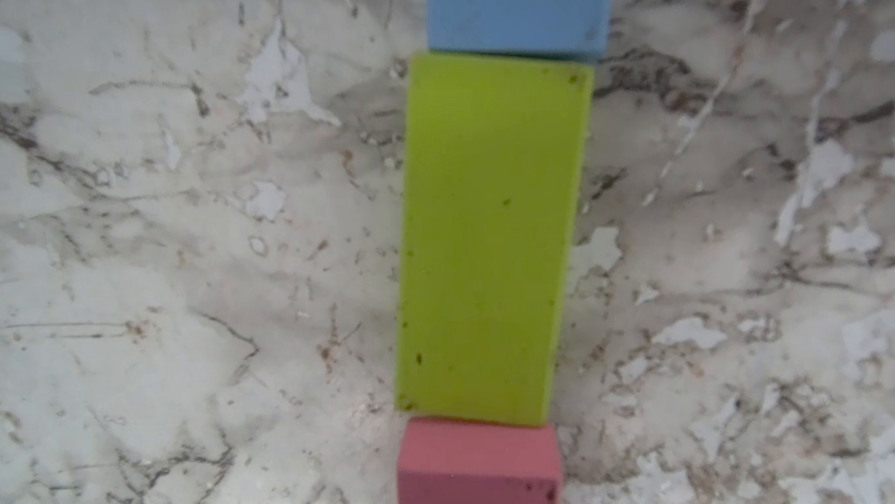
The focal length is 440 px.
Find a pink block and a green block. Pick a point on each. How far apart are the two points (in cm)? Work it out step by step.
Pink block: pixel (478, 475), depth ≈ 7.7 cm
Green block: pixel (499, 112), depth ≈ 7.3 cm
Offset in the image plane ≈ 5.7 cm
Depth offset = 7.7 - 7.3 = 0.4 cm
Total distance = √(offset in the image plane² + depth offset²) = √(5.7² + 0.4²) = 5.7 cm
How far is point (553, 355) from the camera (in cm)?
8.2
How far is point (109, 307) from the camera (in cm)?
10.2
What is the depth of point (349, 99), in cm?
8.8
